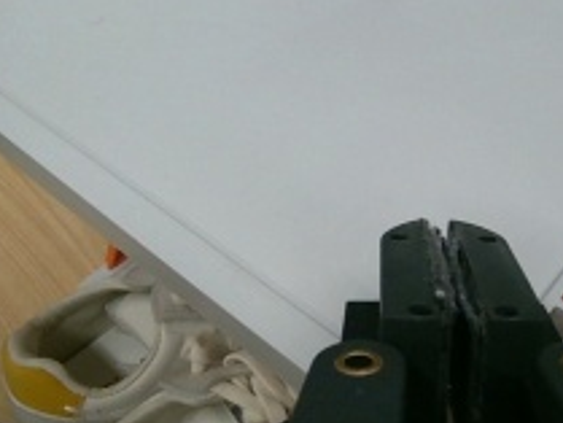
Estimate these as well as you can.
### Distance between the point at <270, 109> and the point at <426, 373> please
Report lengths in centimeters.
10.5

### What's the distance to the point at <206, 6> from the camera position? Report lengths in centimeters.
20.9

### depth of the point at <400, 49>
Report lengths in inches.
7.0

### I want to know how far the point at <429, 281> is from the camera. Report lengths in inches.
3.2

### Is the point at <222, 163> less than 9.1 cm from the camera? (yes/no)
No.

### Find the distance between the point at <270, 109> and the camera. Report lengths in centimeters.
16.5

